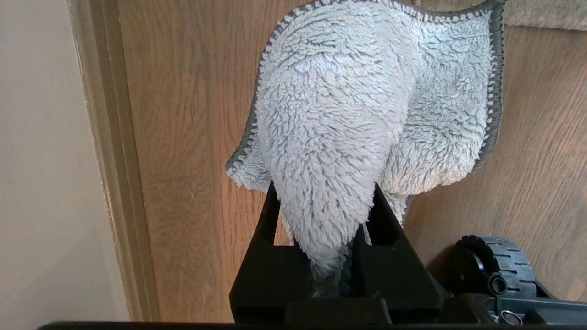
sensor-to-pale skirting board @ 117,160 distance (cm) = 43.0
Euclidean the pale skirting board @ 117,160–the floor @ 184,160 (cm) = 9.6
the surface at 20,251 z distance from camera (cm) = 30.6
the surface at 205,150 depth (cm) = 48.4
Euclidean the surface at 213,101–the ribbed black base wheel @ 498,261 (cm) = 49.1
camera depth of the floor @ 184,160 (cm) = 49.0
